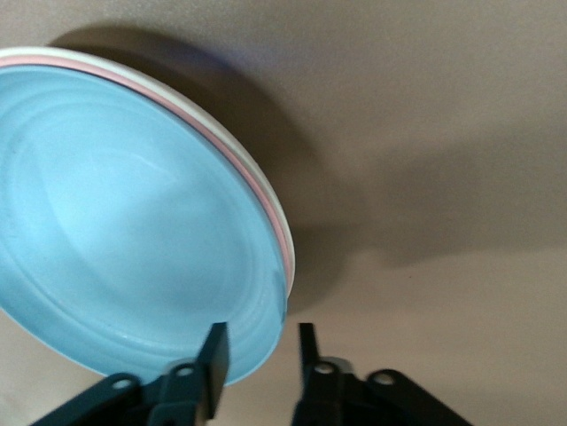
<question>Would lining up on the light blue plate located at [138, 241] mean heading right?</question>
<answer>No</answer>
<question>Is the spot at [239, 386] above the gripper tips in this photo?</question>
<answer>No</answer>
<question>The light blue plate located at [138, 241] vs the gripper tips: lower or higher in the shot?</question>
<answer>Higher</answer>
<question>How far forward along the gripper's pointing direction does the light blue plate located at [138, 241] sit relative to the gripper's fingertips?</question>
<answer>1.8 inches</answer>
